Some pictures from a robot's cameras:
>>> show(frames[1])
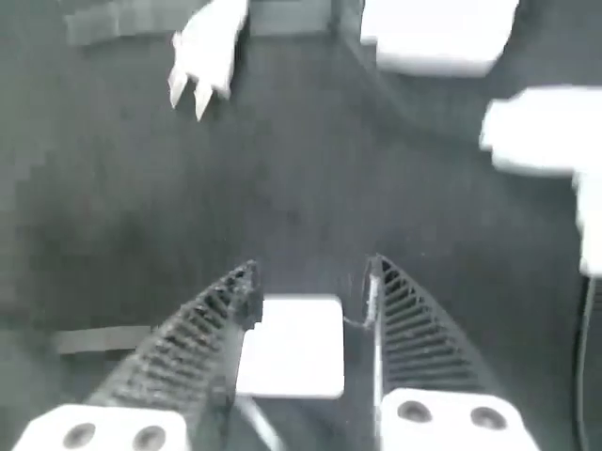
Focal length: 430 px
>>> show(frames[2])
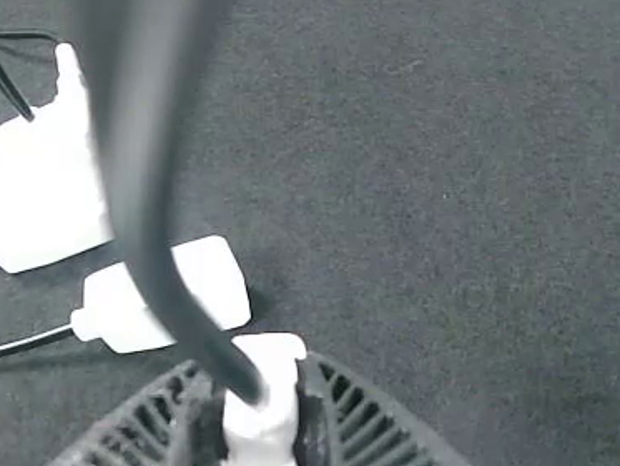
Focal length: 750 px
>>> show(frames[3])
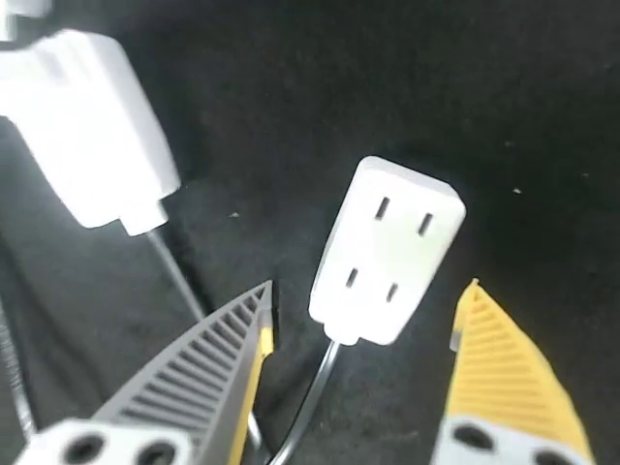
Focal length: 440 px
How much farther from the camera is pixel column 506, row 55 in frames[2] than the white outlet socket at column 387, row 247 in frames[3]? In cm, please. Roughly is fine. 16
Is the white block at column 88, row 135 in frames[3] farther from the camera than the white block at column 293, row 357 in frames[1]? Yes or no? no
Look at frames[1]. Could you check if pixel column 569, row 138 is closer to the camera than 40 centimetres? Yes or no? yes
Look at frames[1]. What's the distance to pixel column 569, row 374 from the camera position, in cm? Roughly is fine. 17
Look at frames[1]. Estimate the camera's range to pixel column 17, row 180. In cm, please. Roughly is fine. 20
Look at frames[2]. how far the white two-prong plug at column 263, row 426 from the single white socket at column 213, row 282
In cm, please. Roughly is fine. 13
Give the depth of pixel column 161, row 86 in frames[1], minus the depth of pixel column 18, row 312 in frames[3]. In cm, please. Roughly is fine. 3
